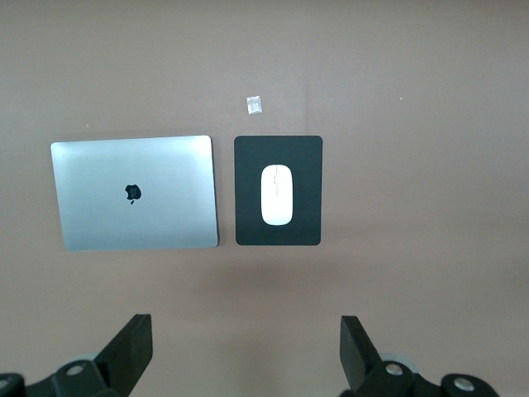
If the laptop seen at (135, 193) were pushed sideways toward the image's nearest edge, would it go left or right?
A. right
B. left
B. left
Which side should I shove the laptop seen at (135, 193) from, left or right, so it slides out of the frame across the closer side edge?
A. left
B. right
B. right
